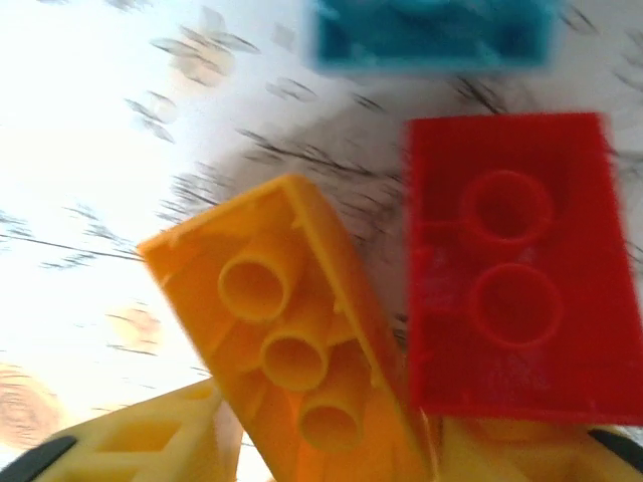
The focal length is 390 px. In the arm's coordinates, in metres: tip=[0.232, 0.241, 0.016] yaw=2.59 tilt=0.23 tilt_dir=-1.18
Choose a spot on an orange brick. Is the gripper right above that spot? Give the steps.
Orange brick: at (291, 351)
Going straight down, the gripper lands at: (329, 390)
Error right in the picture ≈ -0.004 m
Error up in the picture ≈ 0.021 m
Picture right, in the arm's axes = (cos(yaw), sin(yaw)) = (cos(2.59), sin(2.59)) = (-0.852, 0.524)
Picture up, in the arm's axes = (-sin(yaw), cos(yaw)) = (-0.524, -0.852)
Move = error right · picture right + error up · picture up = -0.004 · (-0.852, 0.524) + 0.021 · (-0.524, -0.852) = (-0.008, -0.020) m
Goal = tip + move = (0.232, 0.241) + (-0.008, -0.020) = (0.224, 0.221) m
Distance to move = √((-0.008)² + (-0.020)²) = 0.022 m
Lined up (within 0.02 m)? 0.022 ≥ 0.02, so no
